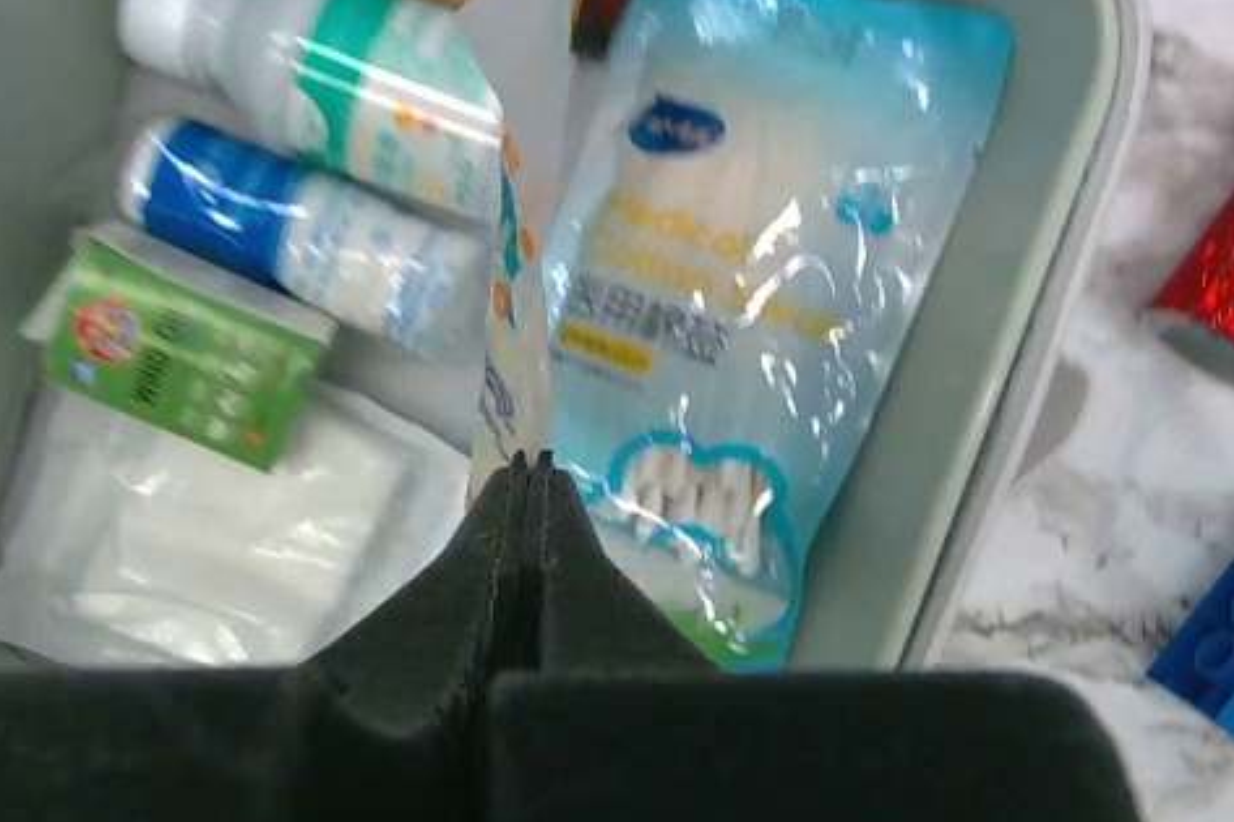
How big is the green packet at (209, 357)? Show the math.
Physical size ≈ 6.2 cm
Edge pixels: (51, 287), (301, 398)
Size in pixels = √((301 - 51)² + (398 - 287)²) = 274 px
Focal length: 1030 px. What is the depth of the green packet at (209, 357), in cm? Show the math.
Depth = focal length × physical size / size in pixels = 1030 × 6.2 / 274 = 23.3 cm
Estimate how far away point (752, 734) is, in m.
0.033
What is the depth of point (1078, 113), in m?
0.198
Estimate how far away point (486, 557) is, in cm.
10.6
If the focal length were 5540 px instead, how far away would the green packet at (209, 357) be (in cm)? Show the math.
Depth = focal length × physical size / size in pixels = 5540 × 6.2 / 274 = 125.4 cm
